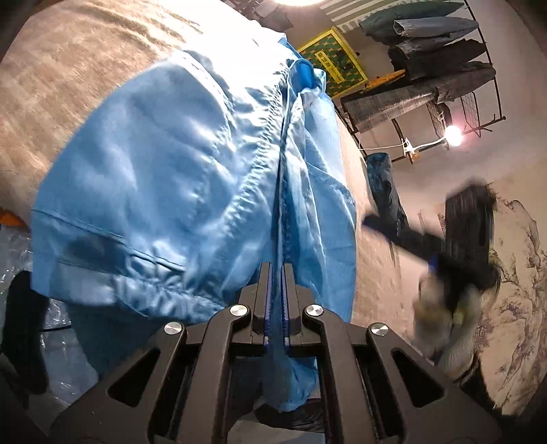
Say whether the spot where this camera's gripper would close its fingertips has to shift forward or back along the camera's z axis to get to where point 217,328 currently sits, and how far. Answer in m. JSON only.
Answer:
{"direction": "back", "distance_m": 0.061}

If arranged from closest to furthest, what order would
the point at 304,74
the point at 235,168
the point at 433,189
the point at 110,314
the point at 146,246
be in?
the point at 110,314
the point at 146,246
the point at 235,168
the point at 304,74
the point at 433,189

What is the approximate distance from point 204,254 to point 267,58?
370 mm

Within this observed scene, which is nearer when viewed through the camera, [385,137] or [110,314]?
[110,314]

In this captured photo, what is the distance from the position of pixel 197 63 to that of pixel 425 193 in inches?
70.40

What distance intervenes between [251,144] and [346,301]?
174 mm

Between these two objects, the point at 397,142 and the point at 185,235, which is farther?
the point at 397,142

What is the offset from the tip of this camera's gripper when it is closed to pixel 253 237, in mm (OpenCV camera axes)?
(-14, -21, 5)

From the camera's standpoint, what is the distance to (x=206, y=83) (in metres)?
0.149

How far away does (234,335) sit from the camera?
0.071 meters

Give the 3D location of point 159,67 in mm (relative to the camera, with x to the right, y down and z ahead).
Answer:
(-86, -111, 108)

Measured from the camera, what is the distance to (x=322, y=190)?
224mm

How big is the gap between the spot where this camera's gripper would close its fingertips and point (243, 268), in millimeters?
21

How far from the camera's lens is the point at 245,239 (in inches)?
5.18

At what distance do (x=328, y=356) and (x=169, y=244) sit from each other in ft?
0.305

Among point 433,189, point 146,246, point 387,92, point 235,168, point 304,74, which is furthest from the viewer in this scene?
point 433,189

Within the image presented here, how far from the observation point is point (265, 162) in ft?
0.562

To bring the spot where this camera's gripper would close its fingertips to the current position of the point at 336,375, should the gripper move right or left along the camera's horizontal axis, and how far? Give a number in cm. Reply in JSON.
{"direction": "right", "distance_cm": 1.9}

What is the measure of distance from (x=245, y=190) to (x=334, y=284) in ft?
0.383

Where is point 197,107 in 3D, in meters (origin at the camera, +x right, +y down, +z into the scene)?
(-0.060, -0.085, 0.138)

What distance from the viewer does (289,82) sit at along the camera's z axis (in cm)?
28.4

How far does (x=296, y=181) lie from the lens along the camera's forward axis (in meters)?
0.166

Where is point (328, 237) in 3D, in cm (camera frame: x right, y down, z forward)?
(5.2, 2.1, 20.1)

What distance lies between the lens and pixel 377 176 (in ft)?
2.004

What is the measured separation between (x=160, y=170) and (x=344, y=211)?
0.607 feet

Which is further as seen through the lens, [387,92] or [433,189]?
[433,189]

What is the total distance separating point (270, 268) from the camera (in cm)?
12.2
